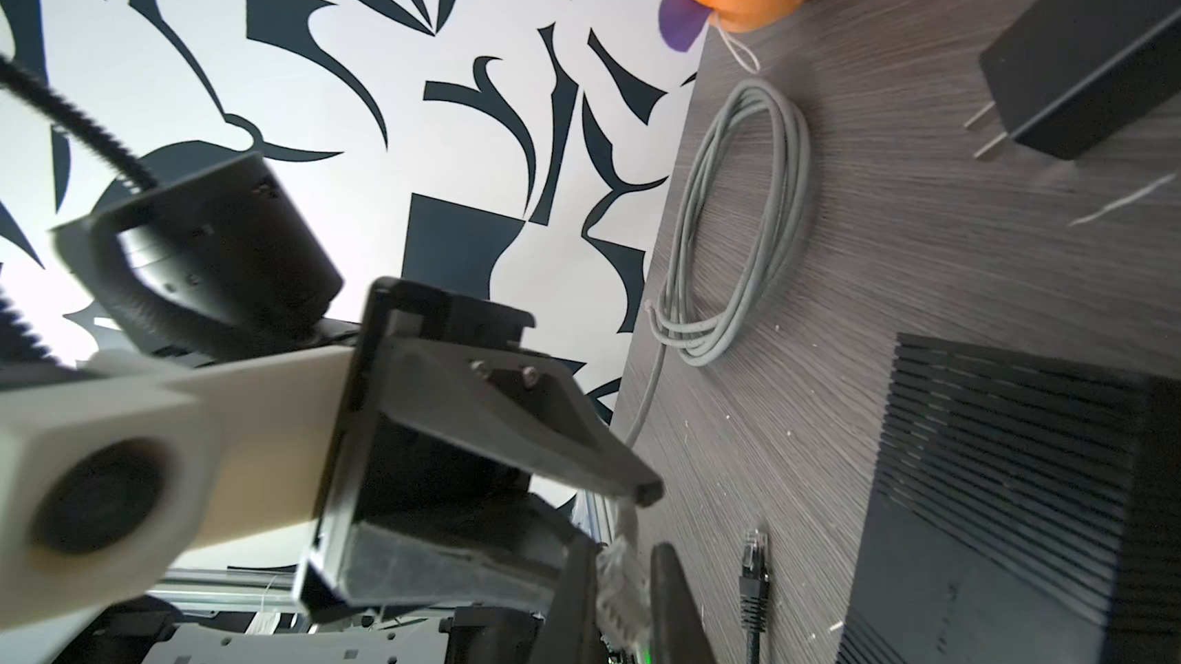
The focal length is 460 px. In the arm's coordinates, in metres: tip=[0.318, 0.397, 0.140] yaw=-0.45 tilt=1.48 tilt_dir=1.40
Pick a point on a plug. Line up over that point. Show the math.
Plug: pixel (621, 587)
Where the gripper would land: (987, 606)
Gap right in the image ≈ 0.011 m (measured in the arm's xy plane; from this camera angle, the point appears left of the landing spot)
Gap up in the image ≈ -0.007 m (measured in the arm's xy plane; from this camera angle, the point appears above the landing spot)
Image right, in the arm's axes = (cos(yaw), sin(yaw)) = (cos(-0.45), sin(-0.45)) = (0.900, -0.435)
Image up, in the arm's axes = (-sin(yaw), cos(yaw)) = (0.435, 0.900)
Move = gap right · image right + gap up · image up = 0.011 · (0.900, -0.435) + (-0.007) · (0.435, 0.900) = (0.007, -0.011) m
Goal = tip + move = (0.318, 0.397) + (0.007, -0.011) = (0.325, 0.386) m
Distance to move = √(0.007² + (-0.011)²) = 0.013 m
Already lined up (within 0.02 m)? 0.013 < 0.02, so yes
